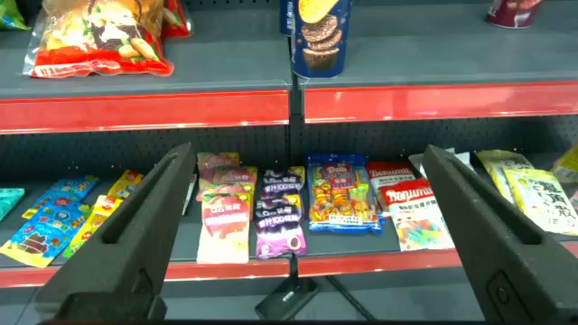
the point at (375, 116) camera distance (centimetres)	35.1
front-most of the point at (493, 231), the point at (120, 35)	point at (493, 231)
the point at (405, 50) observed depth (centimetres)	40.9
